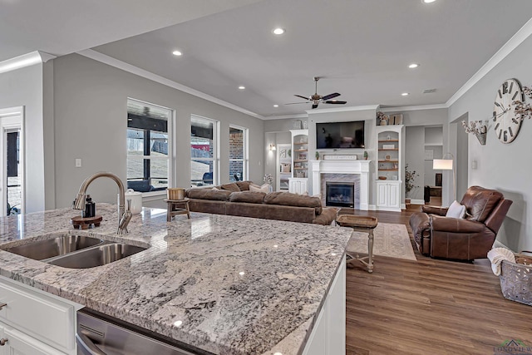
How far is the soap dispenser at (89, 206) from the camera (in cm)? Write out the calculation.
Edges: (88, 194), (87, 217)
Real size ≈ 14.9 cm
Size in pixels = √((88 − 87)² + (217 − 194)²) = 23 px
Focal length ≈ 270 px
Distance = focal length × real size ÷ size in pixels = 270 × 14.9 ÷ 23 = 174.9 cm
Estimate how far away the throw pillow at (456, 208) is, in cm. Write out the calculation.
Edges: (446, 212), (466, 212)
Real size ≈ 29.2 cm
Size in pixels = 466 − 446 = 20 px
Distance = focal length × real size ÷ size in pixels = 270 × 29.2 ÷ 20 = 394.2 cm
